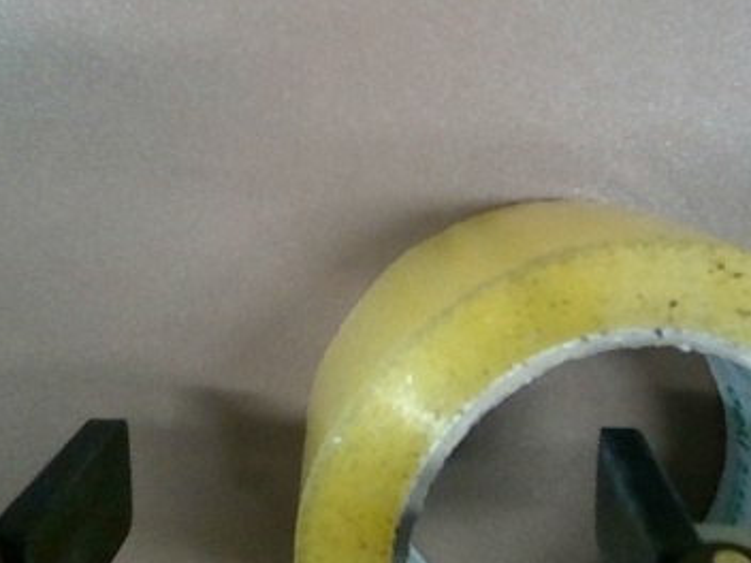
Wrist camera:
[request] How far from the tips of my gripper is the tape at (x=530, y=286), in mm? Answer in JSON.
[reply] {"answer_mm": 64}
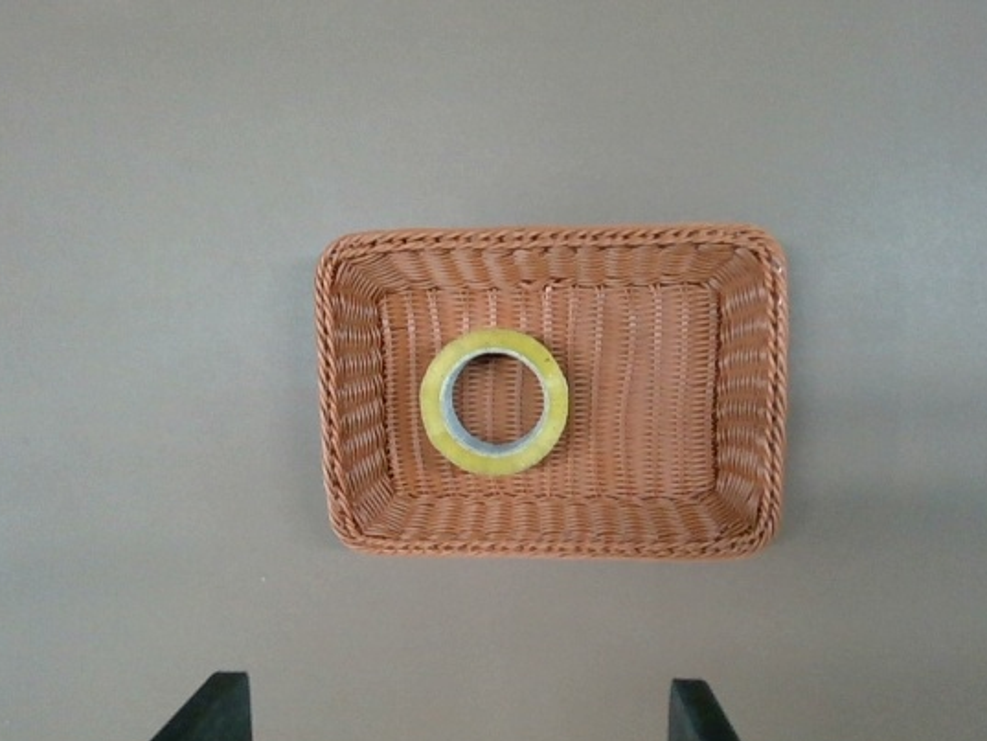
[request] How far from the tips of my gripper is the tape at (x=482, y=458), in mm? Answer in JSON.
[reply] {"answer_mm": 390}
